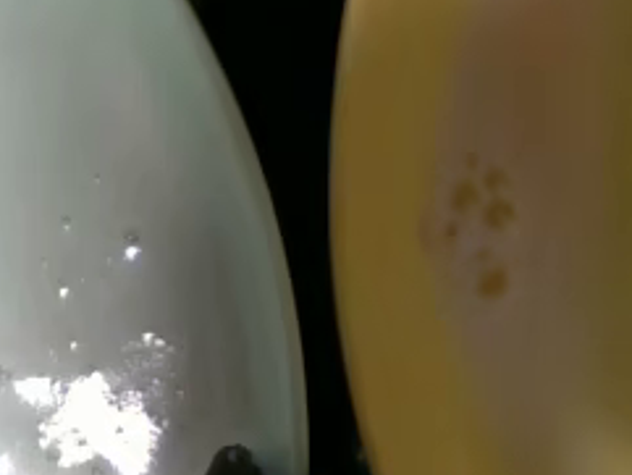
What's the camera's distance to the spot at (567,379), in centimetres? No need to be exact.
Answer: 9
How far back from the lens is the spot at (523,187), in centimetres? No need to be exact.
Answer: 9
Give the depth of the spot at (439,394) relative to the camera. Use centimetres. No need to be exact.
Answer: 9
